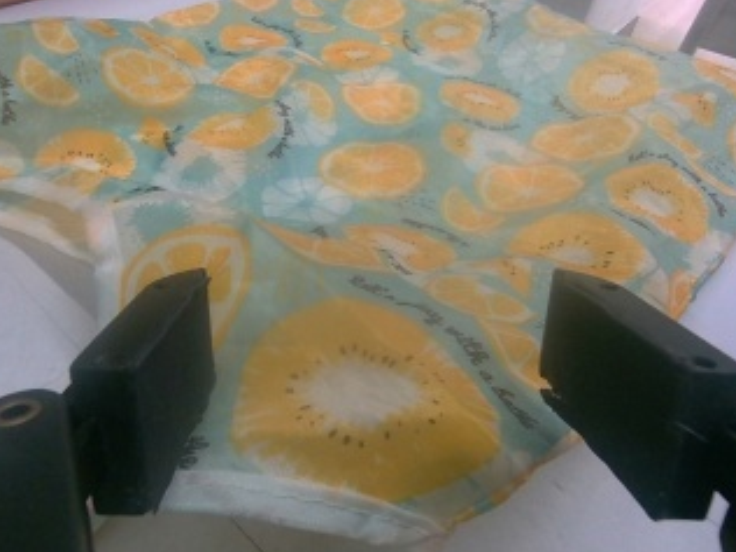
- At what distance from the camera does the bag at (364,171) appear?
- around 25.2 cm
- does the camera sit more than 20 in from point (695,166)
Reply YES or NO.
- NO
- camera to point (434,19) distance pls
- around 36.3 cm
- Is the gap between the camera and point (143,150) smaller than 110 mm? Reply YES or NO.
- NO
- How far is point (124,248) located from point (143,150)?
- around 13.3 cm
